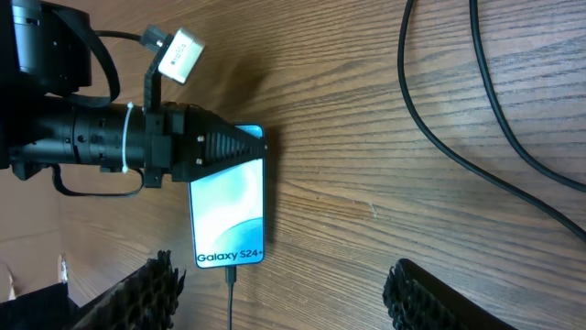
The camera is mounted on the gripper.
Along the approach axis only, how far from the fingertips to the phone seen at (226, 193)? Roughly is fine. -> 19 centimetres
is the phone seen at (226, 193) left of the jaws
(Y/N) -> Y
